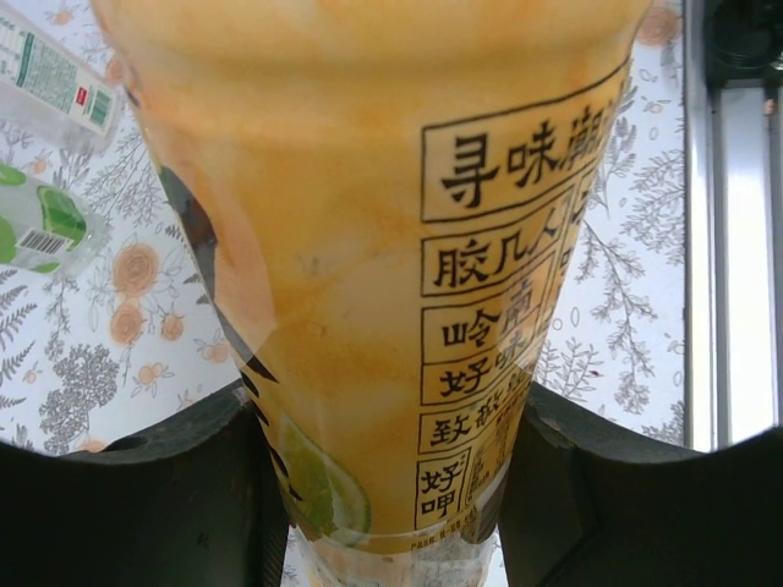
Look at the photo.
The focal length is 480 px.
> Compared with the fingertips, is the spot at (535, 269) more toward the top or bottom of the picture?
Top
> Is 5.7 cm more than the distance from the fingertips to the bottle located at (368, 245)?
No
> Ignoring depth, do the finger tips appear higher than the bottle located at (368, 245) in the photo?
No
